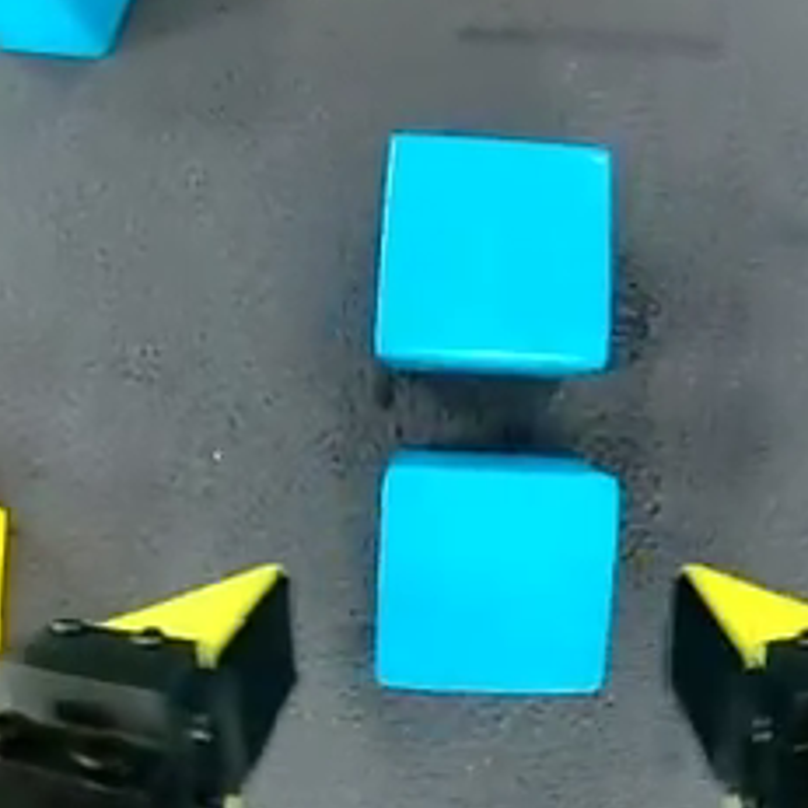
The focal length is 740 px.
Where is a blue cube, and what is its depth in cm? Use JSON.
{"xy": [498, 547], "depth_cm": 8.8}
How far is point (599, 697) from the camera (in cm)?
11.6
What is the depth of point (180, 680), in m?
0.066
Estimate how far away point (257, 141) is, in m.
0.124
